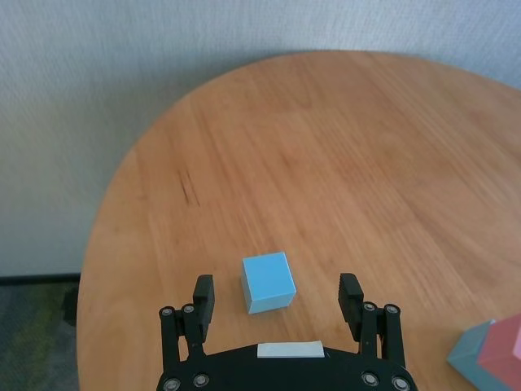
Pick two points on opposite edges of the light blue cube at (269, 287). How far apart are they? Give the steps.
Actual size ≈ 3.8 cm
Opposite edges: (263, 255), (273, 309)
Size in pixels = √((273 - 263)² + (309 - 255)²) = 55 px
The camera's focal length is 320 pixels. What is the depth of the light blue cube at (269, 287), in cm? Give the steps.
Depth = focal length · actual size / size in pixels = 320 · 3.8 / 55 = 22.1 cm
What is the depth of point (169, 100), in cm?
49.3
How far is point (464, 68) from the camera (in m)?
0.495
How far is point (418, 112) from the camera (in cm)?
38.1
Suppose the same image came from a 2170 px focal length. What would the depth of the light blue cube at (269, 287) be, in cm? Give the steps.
Depth = focal length · actual size / size in pixels = 2170 · 3.8 / 55 = 149.9 cm
